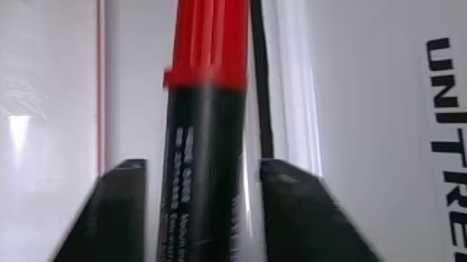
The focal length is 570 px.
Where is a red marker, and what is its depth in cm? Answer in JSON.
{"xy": [206, 78], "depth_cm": 12.3}
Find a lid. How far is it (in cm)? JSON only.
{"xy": [454, 57], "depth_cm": 11.9}
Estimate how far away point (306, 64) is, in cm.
16.3
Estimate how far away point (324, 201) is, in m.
0.104
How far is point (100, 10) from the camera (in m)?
0.168
